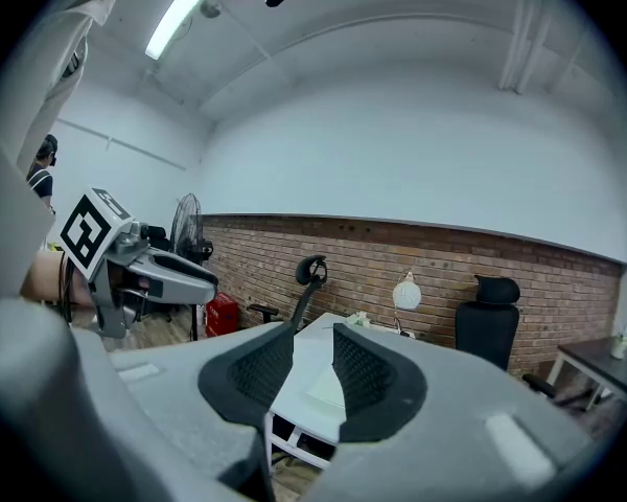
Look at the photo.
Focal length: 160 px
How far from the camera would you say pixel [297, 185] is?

1153 mm.

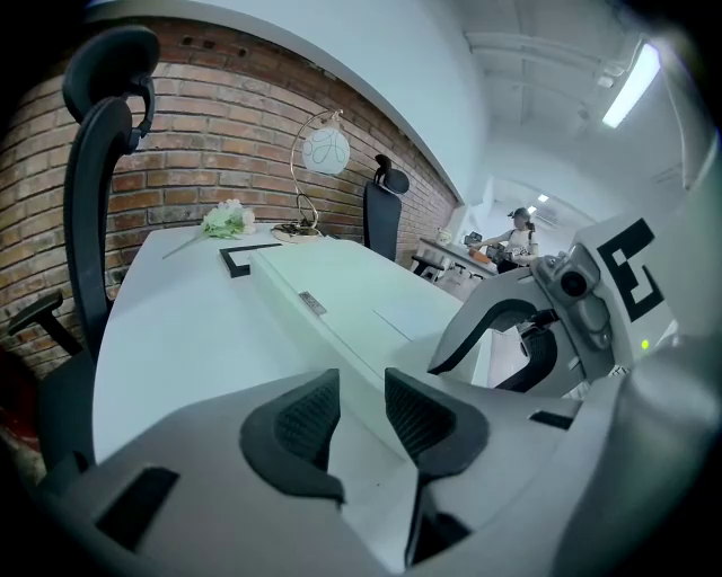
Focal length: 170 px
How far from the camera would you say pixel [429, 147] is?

922 mm.

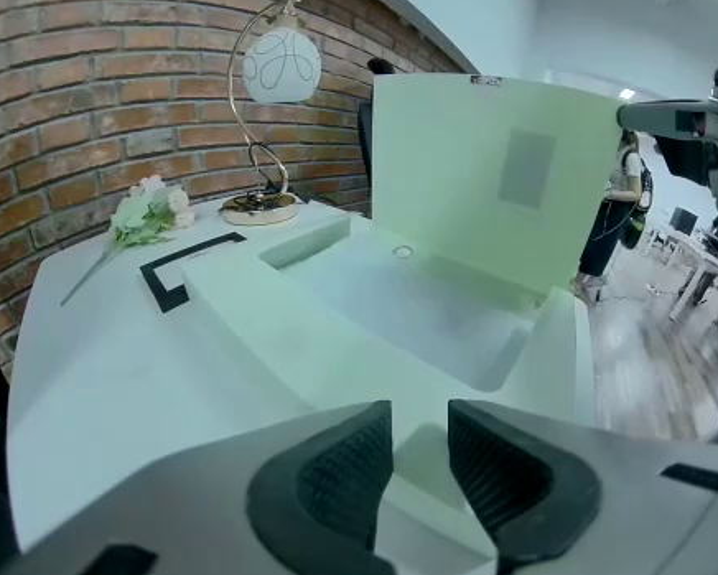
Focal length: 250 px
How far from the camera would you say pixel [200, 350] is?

206 mm.

